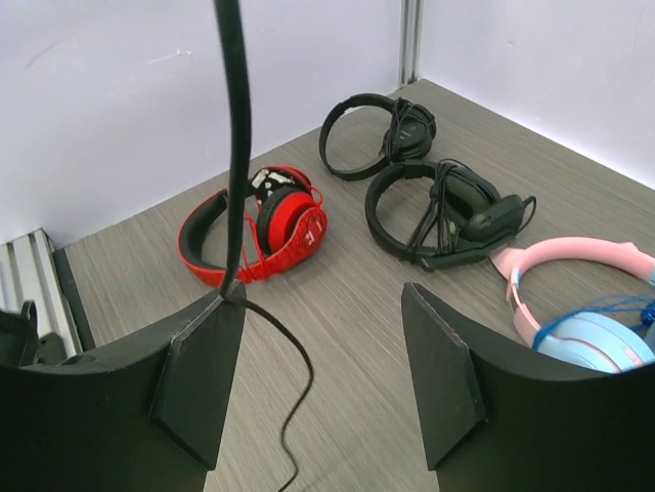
fingertips to the earcup @ (285, 205) under 17 centimetres? Write 1 for yes and 0 for no.
0

How far the fingers are from the pink headphones? Round it. Don't use digits.
thirty centimetres

